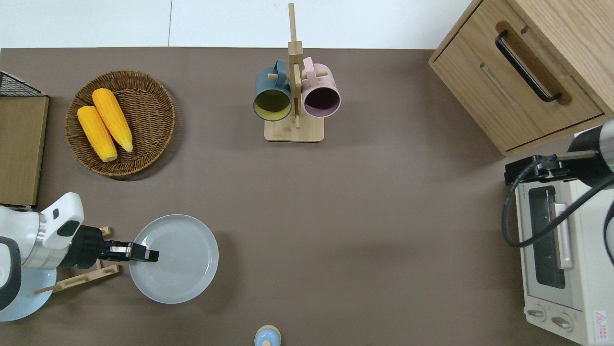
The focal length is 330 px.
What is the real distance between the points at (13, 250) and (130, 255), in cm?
17.1
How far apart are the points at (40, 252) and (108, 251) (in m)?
0.101
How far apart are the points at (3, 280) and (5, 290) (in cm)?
1.4
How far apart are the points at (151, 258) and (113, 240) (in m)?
0.091
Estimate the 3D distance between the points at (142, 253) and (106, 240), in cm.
7.0
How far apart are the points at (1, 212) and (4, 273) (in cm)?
9.9
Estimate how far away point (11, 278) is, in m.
0.439
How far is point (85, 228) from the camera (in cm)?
57.9
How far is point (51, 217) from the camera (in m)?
0.527
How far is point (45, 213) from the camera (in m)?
0.538
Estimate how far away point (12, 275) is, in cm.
44.0
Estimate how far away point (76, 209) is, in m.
0.526
